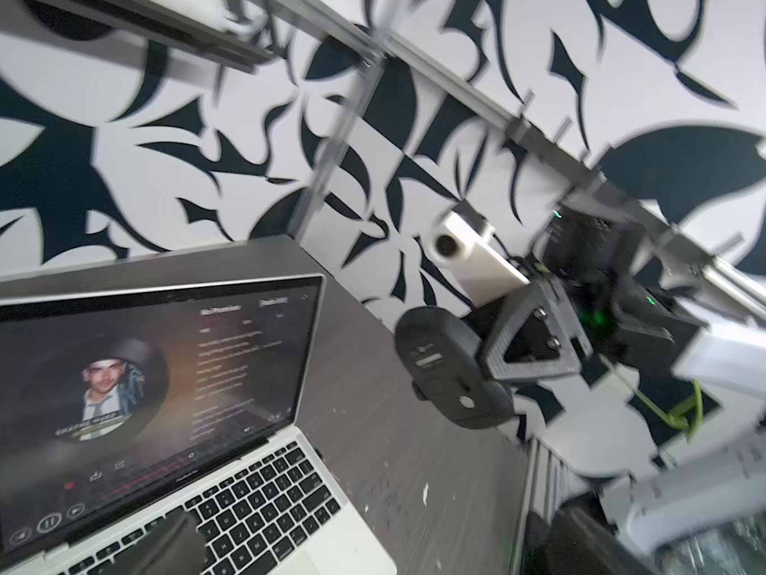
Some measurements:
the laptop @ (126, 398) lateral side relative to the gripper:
left
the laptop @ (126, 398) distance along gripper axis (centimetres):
18.1
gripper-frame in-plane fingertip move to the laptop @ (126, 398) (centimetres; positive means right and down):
-19.5, 10.0
